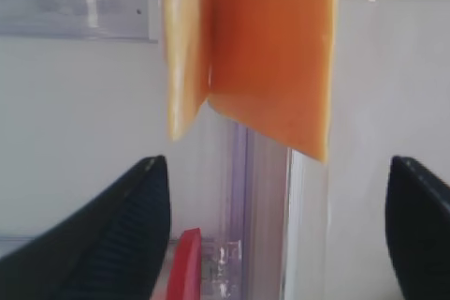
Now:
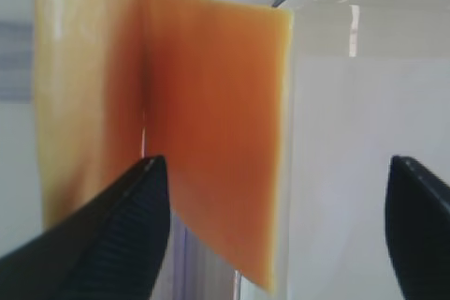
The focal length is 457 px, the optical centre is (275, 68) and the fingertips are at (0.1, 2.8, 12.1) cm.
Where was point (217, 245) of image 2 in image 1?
[276, 132]
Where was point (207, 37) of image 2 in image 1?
out of view
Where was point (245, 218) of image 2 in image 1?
[302, 102]
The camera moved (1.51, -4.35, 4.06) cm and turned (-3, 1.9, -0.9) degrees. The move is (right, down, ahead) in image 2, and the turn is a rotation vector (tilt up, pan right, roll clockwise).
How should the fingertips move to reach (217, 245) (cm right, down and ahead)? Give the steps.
Match in image 1: (276, 132)
Lens distortion: small
Corrected for the turn = (276, 132) rotated by (3, -1.9, 0.9) degrees = (260, 108)
Disparity in y = 108 - 245 = -137 px
Pixels from centre = 108 - 68 = 40 px
Depth = (focal length * move down - pixels from centre * move ahead) / disparity = (457 * (-4.35) - 40 * 4.06) / (-137) = (-1987.95 - 162.4) / (-137) = -2150.35 / (-137) = 15.7 cm
Right of the camera = (x - centre x) * depth / focal length = (217 - 275) * 15.7 / 457 = -2.0 cm
Down from the camera = (y - centre y) * depth / focal length = (245 - 68) * 15.7 / 457 = 6.1 cm
Offset = (right, down, depth) - fingertips = (-2.0, 6.1, 15.7) - (0.1, 2.8, 12.1) = (-2.1, 3.3, 3.6) cm
Between the fingers? no
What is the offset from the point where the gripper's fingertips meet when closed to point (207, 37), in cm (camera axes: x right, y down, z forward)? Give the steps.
Match in image 1: out of view, so can't triangulate
Estimated depth ~ 14.8 cm
Right of the camera = (x - centre x) * depth / focal length = (207 - 275) * 14.8 / 457 = -2.2 cm
Down from the camera = (y - centre y) * depth / focal length = (37 - 68) * 14.8 / 457 = -1.0 cm
Offset = (right, down, depth) - fingertips = (-2.2, -1.0, 14.8) - (0.1, 2.8, 12.1) = (-2.3, -3.8, 2.7) cm
Between the fingers? no
